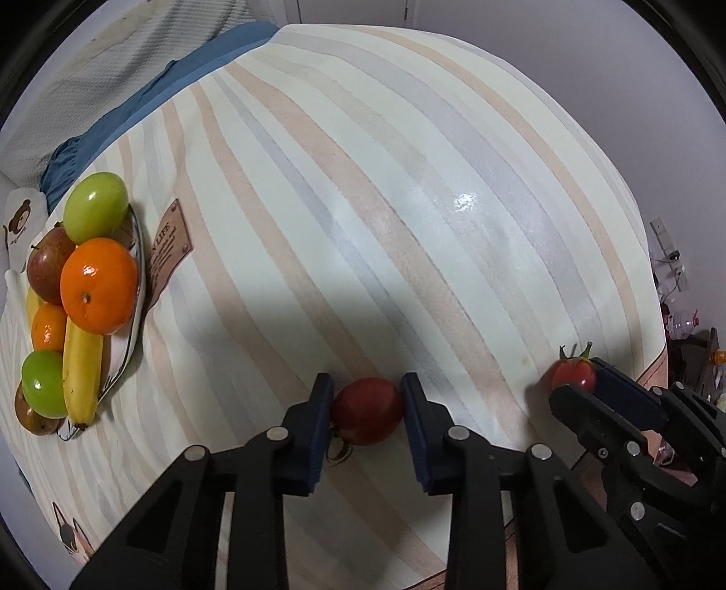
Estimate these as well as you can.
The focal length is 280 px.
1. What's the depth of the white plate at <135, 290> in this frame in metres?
0.13 m
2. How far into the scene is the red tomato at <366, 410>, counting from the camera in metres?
0.10 m
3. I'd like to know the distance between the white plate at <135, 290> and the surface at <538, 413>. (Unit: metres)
0.23 m
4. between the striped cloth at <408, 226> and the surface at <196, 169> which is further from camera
the surface at <196, 169>
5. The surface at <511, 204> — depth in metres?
0.11 m
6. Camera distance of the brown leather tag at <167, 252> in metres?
0.13 m
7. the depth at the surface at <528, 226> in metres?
0.11 m
